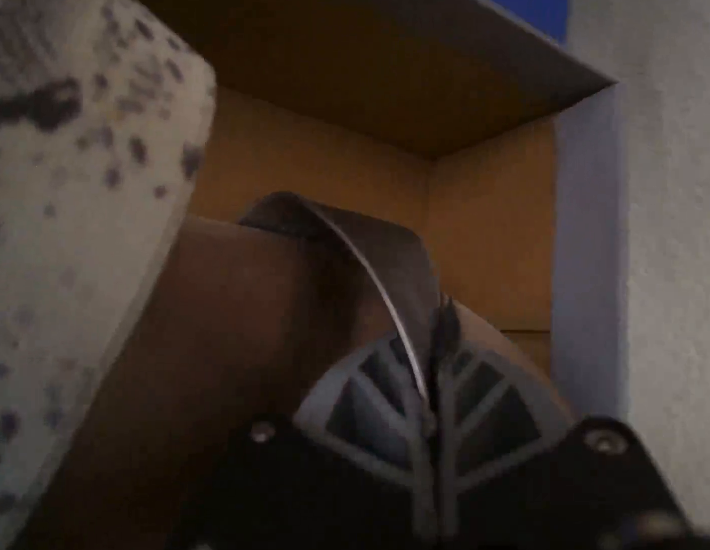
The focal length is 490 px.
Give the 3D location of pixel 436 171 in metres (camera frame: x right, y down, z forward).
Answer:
(0.039, -0.052, 0.242)

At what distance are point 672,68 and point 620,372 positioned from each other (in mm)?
149

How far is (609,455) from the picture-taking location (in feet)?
0.21

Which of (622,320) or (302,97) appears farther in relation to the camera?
(302,97)

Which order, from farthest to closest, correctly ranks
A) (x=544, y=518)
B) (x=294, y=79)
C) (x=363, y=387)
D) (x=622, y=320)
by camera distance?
(x=294, y=79)
(x=622, y=320)
(x=363, y=387)
(x=544, y=518)

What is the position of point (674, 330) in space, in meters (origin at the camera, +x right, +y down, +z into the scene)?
(0.129, 0.026, 0.183)

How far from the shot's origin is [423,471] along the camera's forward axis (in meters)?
0.07

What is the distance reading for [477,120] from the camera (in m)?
0.20

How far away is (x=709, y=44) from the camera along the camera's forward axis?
6.85 inches

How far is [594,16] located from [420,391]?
254 mm

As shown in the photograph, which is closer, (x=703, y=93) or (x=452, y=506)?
(x=452, y=506)

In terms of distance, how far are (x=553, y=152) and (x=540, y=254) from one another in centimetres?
4.0

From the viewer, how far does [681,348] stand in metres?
0.18

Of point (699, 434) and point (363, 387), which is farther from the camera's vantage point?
point (699, 434)

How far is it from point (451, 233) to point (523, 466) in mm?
164

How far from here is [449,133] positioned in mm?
210

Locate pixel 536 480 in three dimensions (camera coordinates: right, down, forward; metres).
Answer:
(0.023, 0.028, 0.064)

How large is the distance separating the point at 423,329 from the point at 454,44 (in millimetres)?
100

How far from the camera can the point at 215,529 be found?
6.4 cm

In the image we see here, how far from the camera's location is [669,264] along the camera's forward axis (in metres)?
0.19

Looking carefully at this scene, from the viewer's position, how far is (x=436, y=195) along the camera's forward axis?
0.784 feet

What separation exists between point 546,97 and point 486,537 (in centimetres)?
15.8

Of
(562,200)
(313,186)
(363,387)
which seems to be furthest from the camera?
(313,186)
